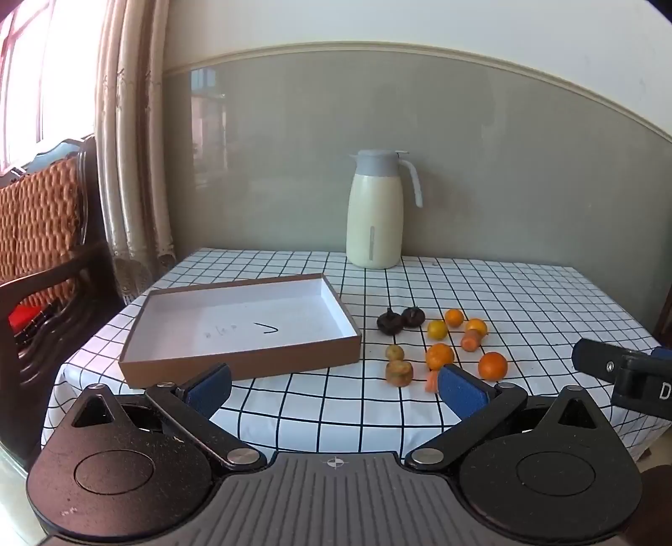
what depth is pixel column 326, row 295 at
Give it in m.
0.555 m
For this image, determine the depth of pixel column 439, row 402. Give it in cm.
35.3 cm
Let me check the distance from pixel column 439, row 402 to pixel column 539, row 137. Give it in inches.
29.3 in
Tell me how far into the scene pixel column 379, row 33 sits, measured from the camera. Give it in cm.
58.4 cm
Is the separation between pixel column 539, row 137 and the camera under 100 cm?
yes
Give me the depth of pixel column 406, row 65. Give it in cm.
61.3 cm
